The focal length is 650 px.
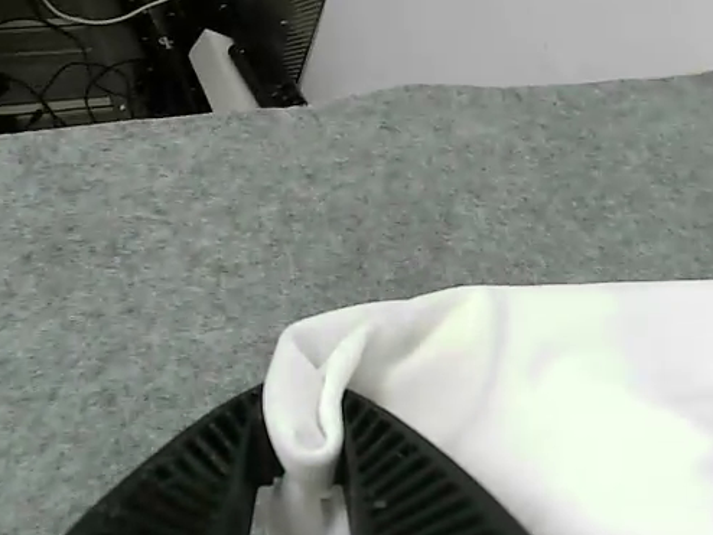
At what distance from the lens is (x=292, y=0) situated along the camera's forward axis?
1155 millimetres

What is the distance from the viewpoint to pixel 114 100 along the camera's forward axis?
1285 mm

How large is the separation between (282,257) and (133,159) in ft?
0.29

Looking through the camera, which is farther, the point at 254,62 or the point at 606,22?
the point at 254,62

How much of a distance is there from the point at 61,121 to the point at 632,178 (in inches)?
43.14

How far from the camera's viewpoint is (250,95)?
46.48 inches

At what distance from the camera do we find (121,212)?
301 millimetres

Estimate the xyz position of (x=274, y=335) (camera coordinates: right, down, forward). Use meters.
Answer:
(-0.036, 0.030, 0.290)

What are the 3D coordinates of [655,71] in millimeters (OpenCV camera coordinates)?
(264, -173, 599)

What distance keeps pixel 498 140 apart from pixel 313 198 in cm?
13.7

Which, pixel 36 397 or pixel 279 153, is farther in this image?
pixel 279 153

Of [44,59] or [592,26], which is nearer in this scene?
[592,26]

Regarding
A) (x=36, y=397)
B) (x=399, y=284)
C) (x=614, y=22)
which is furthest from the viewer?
(x=614, y=22)

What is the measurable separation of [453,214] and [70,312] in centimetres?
20.3

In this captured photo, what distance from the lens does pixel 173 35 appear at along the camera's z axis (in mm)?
1359

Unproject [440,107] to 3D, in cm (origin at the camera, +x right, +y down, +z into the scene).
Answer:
(5.2, -9.8, 40.9)

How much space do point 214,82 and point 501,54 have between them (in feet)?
2.17

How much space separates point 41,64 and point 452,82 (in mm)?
875

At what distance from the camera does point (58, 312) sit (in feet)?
0.87

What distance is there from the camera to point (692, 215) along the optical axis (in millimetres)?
428

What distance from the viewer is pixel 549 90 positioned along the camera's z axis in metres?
0.46

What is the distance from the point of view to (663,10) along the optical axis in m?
0.58

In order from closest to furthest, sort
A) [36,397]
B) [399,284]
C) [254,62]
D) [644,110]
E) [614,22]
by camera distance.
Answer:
[36,397]
[399,284]
[644,110]
[614,22]
[254,62]
